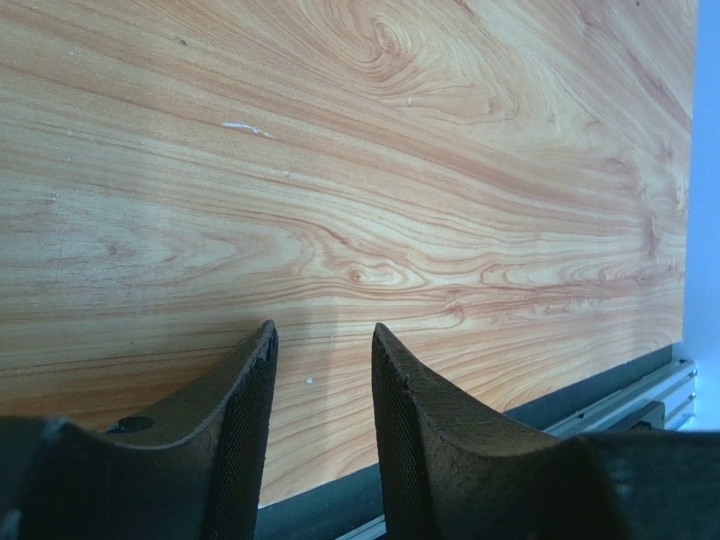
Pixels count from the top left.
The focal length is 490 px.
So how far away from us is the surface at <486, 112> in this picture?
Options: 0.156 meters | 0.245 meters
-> 0.245 meters
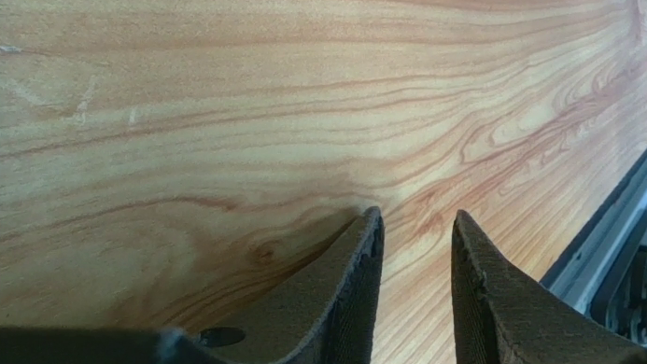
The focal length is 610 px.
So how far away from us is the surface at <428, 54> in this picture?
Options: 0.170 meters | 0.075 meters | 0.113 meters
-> 0.170 meters
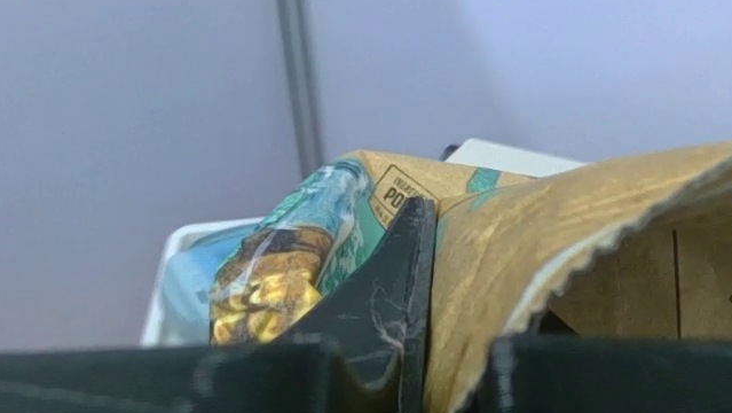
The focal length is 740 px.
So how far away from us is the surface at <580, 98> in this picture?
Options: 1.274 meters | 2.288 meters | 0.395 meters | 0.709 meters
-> 0.709 meters
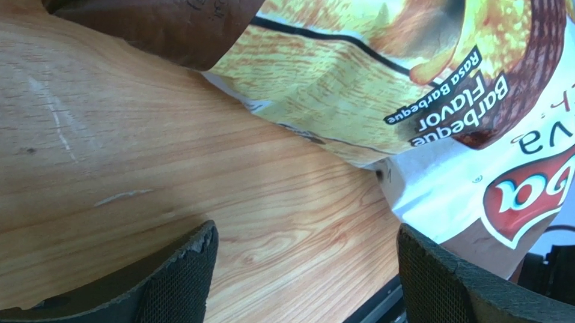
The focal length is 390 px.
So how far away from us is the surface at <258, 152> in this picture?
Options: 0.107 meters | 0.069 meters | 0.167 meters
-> 0.167 meters
